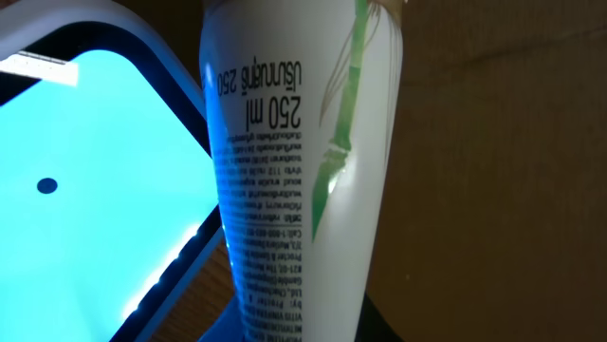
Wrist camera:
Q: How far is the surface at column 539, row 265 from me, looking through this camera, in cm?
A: Maybe 22.2 centimetres.
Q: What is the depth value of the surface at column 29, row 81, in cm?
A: It's about 6.7 centimetres away.
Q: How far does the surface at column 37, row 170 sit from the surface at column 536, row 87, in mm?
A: Around 183 millimetres.
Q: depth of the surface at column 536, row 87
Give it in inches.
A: The camera is 5.4 inches from the surface at column 536, row 87.
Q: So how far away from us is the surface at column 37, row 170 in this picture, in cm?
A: Roughly 7.0 centimetres.
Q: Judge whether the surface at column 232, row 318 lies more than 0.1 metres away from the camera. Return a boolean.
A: False
